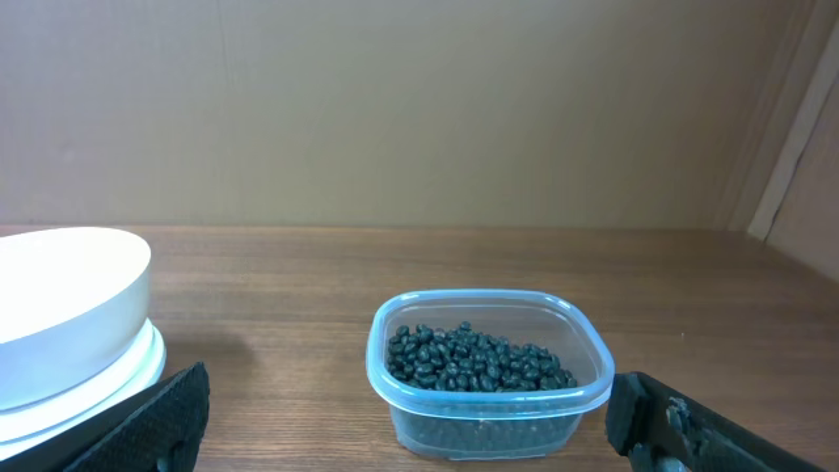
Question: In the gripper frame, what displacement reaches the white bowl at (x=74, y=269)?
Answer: Left 29.6 centimetres, down 10.6 centimetres, forward 24.4 centimetres

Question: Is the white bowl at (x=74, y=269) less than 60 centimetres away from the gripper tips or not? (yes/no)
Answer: Yes

